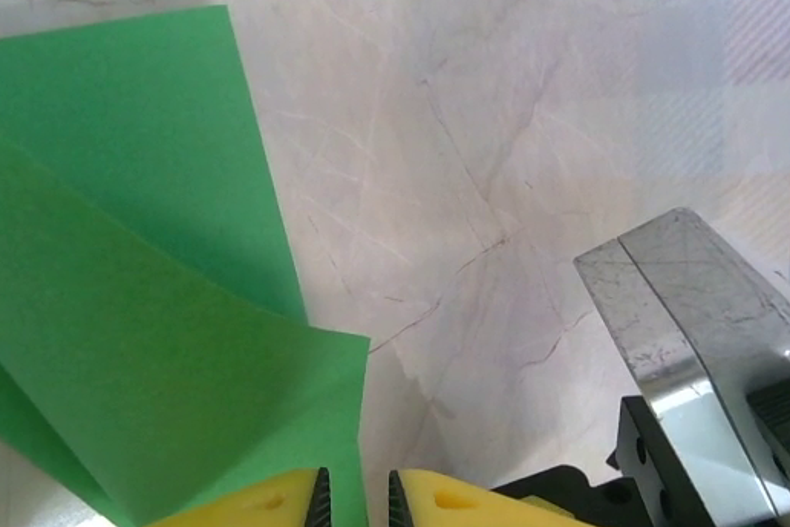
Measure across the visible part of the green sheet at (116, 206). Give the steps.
True size ≈ 8.5 cm
Endpoints: (113, 24), (123, 523)
Size in pixels = √((123 − 113)² + (523 − 24)²) = 499 px
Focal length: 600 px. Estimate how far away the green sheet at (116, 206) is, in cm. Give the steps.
Distance from the camera = focal length × true size / size in pixels = 600 × 8.5 / 499 = 10.2 cm
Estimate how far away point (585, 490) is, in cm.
14.2
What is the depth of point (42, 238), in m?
0.09
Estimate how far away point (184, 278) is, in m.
0.11
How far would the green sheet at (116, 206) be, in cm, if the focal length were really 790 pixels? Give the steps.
Distance from the camera = focal length × true size / size in pixels = 790 × 8.5 / 499 = 13.5 cm
